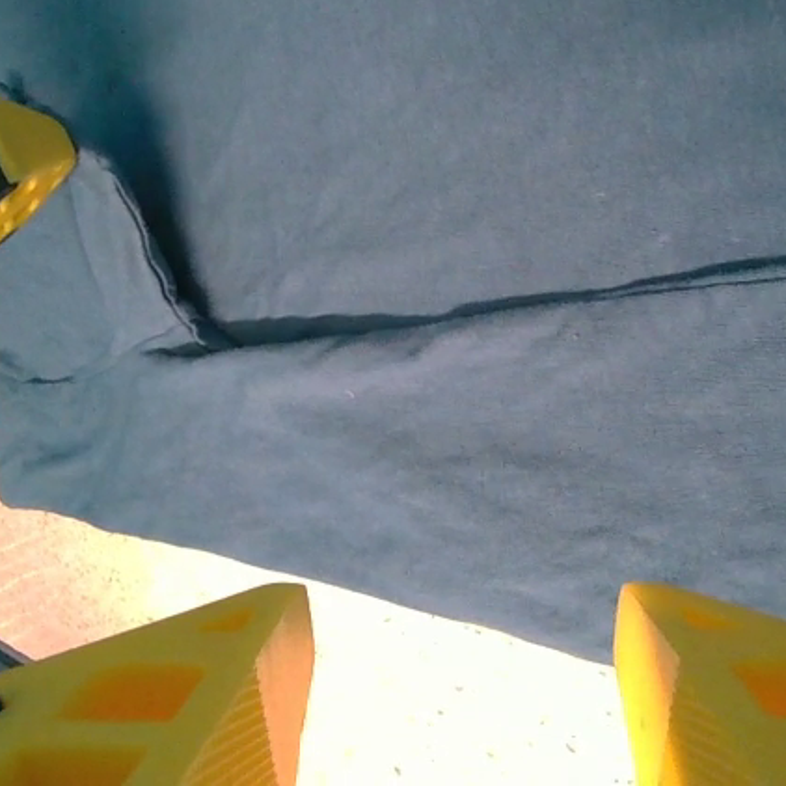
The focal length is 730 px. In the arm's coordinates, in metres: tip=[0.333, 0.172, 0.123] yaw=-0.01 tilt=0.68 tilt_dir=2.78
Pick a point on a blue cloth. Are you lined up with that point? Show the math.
Blue cloth: pixel (595, 231)
Where the gripper would land, going straight down: (732, 398)
Offset right in the picture ≈ -0.038 m
Offset up in the picture ≈ 0.039 m
Picture right, in the arm's axes = (cos(yaw), sin(yaw)) = (cos(-0.01), sin(-0.01)) = (1.000, -0.010)
Picture up, in the arm's axes = (-sin(yaw), cos(yaw)) = (0.010, 1.000)
Move = offset right × picture right + offset up × picture up = -0.038 × (1.000, -0.010) + 0.039 × (0.010, 1.000) = (-0.038, 0.039) m
New position = tip + move = (0.333, 0.172) + (-0.038, 0.039) = (0.295, 0.211) m
Distance to move = √((-0.038)² + 0.039²) = 0.054 m
Lined up (within 0.02 m)? 0.054 ≥ 0.02, so no
